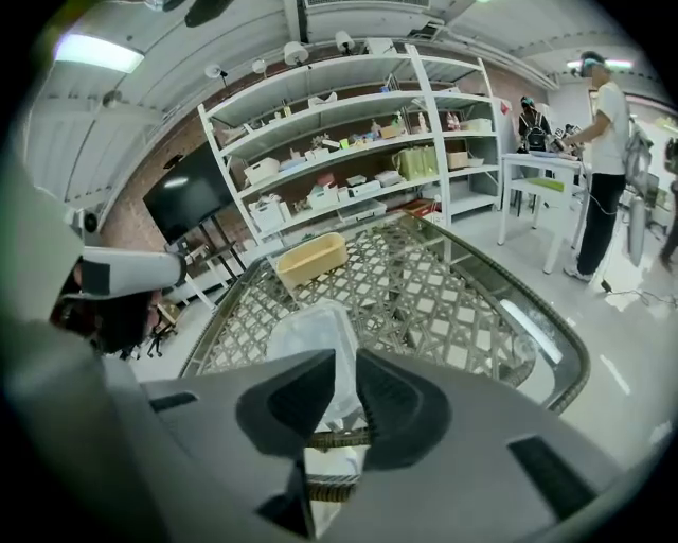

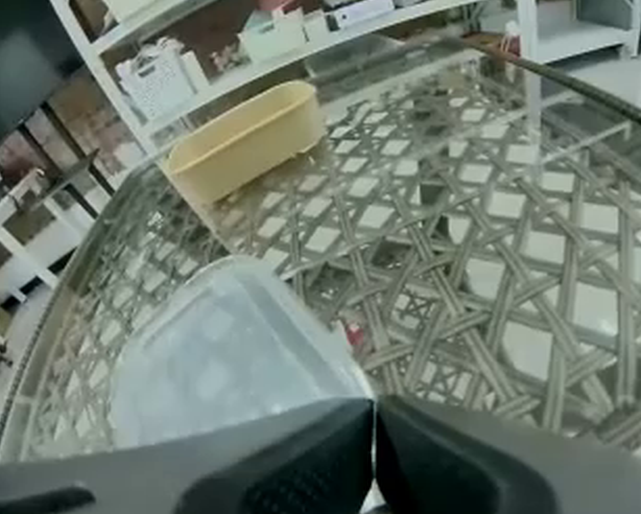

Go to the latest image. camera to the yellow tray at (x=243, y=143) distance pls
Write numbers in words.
Twenty-eight centimetres
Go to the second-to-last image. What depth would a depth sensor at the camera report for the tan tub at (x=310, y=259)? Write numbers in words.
Thirty-three centimetres
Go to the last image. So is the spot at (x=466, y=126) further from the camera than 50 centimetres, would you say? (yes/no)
No
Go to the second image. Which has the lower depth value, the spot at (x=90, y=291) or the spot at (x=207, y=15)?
The spot at (x=90, y=291)
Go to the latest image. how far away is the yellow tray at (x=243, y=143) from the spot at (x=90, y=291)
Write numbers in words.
Twenty-four centimetres
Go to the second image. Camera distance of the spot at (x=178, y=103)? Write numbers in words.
One hundred thirty centimetres
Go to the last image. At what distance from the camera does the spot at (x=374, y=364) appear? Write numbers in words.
Fifteen centimetres
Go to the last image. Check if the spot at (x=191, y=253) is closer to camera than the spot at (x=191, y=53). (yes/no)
Yes
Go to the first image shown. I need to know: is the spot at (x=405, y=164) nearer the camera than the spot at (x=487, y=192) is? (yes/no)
Yes
